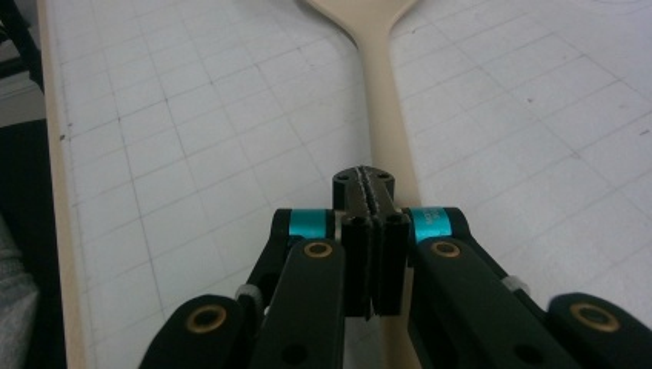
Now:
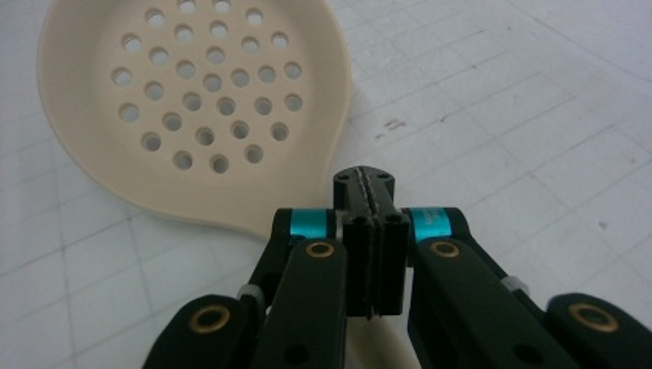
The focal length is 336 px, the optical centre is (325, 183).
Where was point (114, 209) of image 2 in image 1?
[154, 94]
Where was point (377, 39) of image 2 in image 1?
out of view
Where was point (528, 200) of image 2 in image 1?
[472, 83]
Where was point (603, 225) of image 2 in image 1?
[528, 98]
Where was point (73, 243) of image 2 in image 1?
[125, 116]
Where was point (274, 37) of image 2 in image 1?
out of view
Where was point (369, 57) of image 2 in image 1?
out of view
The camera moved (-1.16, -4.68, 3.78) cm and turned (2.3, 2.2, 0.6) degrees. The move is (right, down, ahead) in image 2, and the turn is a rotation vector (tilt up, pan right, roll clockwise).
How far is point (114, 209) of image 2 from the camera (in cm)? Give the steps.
In image 1: (154, 94)
Lens distortion: small
Without the rotation = (154, 94) rotated by (-2.3, -2.2, -0.6) degrees = (138, 108)
Disparity in y = 108 − 209 = -101 px
Pixels from centre = 108 − 183 = -75 px
Depth = (focal length × move down − pixels from centre × move ahead) ÷ disparity = (336 × (-4.68) − (-75) × 3.78) ÷ (-101) = (-1572.48 − (-283.5)) ÷ (-101) = -1288.98 ÷ (-101) = 12.8 cm
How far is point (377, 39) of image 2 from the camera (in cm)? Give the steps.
In image 1: out of view, so can't triangulate
Estimated depth ≈ 17.4 cm
